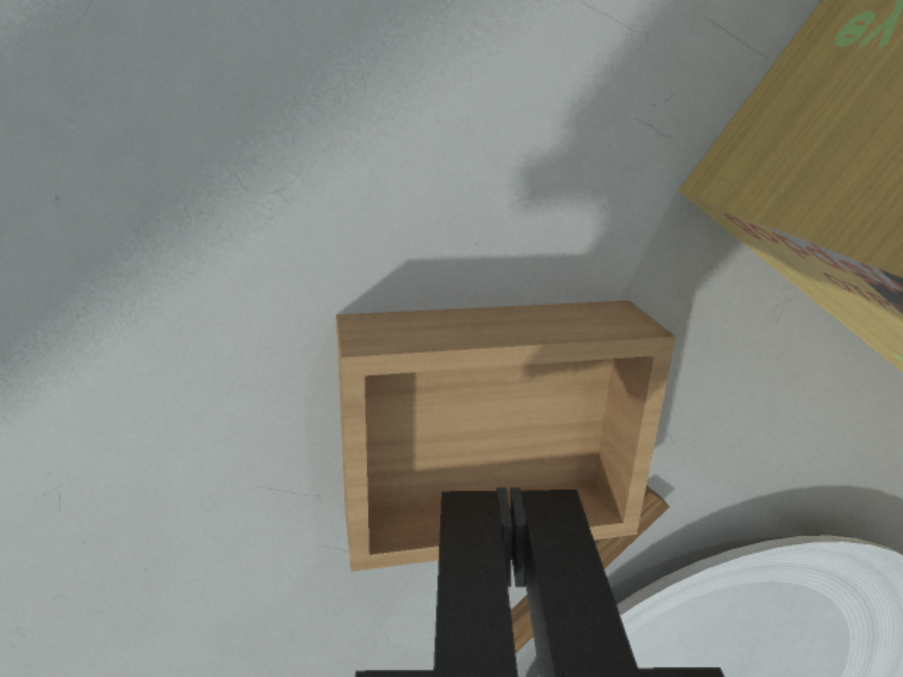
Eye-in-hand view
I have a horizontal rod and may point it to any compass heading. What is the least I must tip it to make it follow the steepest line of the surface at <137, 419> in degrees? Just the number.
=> 0
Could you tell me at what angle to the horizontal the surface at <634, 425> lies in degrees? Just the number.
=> 88
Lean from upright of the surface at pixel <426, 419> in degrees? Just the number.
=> 90
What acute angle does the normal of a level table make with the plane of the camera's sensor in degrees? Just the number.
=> 62
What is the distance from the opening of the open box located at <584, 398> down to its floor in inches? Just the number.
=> 0.8
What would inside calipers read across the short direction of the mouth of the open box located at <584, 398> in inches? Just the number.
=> 2.1
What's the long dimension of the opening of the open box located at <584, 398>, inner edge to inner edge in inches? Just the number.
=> 2.8
